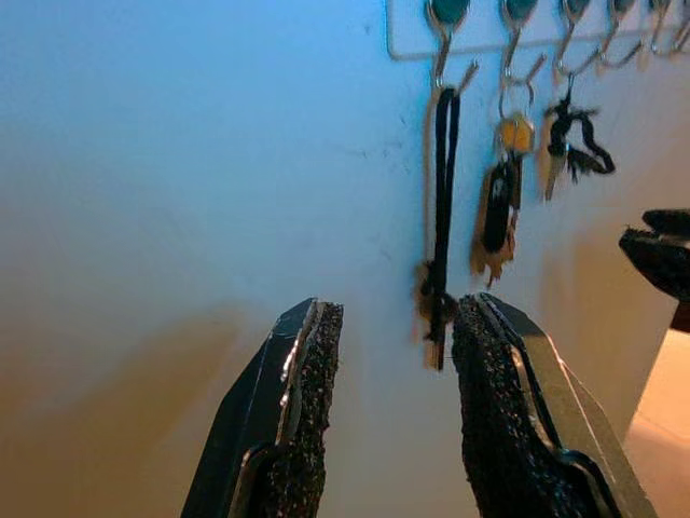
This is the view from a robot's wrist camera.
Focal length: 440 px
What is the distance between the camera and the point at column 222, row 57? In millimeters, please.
120mm.

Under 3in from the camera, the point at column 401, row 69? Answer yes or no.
No.

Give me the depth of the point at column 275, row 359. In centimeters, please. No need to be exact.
8cm.

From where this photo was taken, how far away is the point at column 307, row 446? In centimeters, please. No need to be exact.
8cm.

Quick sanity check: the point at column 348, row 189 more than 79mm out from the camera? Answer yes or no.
Yes.

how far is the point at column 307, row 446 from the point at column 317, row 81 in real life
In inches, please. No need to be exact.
4in.

